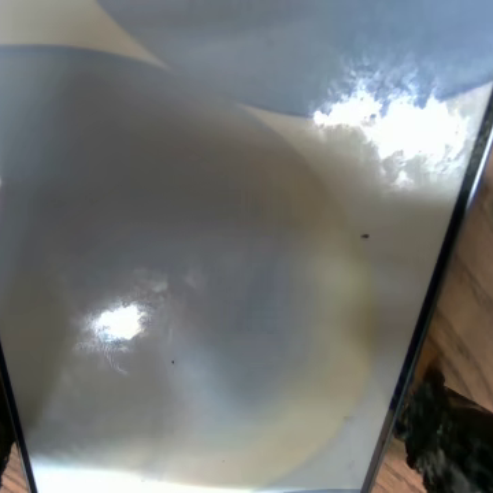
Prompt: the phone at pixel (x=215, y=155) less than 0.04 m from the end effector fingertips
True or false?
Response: false

